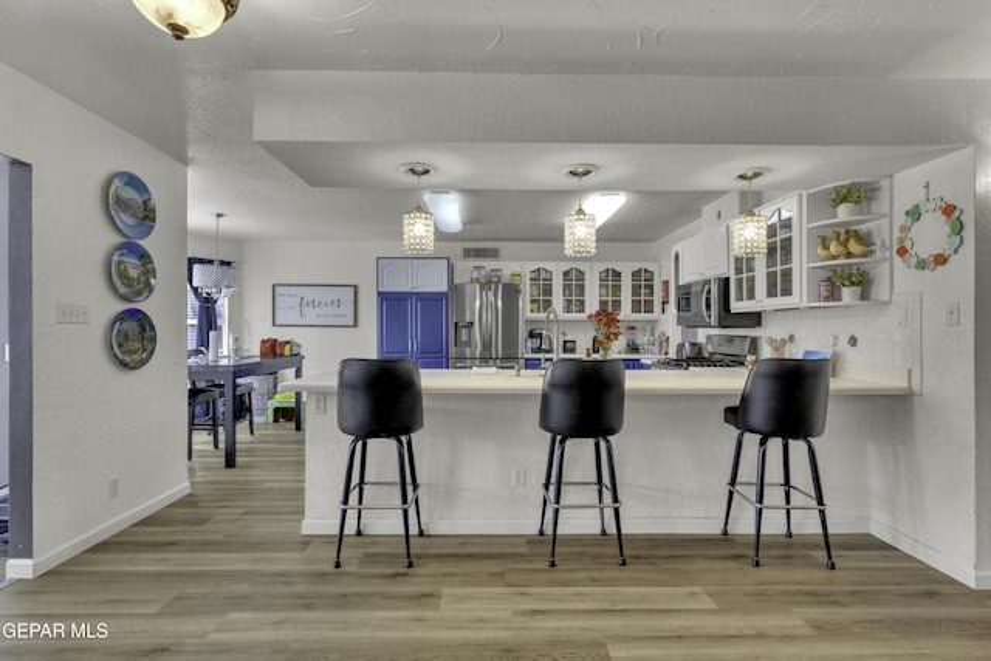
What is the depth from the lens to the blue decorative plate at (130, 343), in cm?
300.6
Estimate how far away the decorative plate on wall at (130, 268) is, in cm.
298.4
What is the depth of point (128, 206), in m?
2.982
